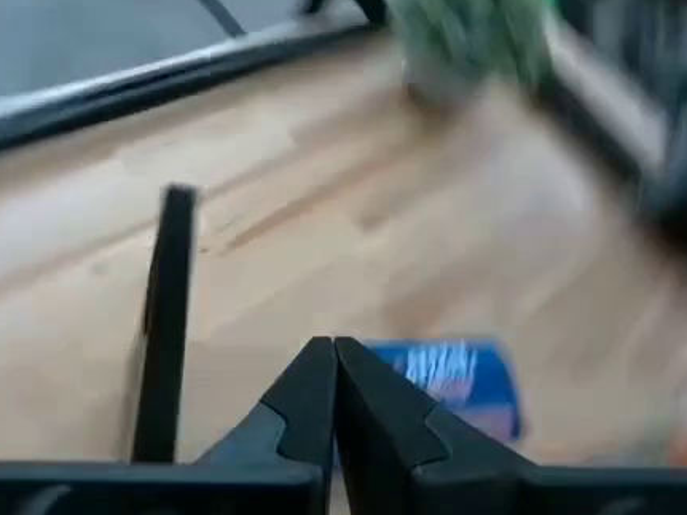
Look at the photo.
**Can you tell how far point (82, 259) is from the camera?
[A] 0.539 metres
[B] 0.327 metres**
B

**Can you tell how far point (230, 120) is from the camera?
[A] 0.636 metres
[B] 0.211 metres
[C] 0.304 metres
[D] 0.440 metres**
D

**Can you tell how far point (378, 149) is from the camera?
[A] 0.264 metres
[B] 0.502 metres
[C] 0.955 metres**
B

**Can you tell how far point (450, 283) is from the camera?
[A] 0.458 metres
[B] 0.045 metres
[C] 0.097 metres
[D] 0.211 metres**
A

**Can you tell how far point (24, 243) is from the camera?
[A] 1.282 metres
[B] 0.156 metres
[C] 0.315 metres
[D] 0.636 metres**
C

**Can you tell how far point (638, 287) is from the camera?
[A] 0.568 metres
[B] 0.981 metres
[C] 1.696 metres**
A

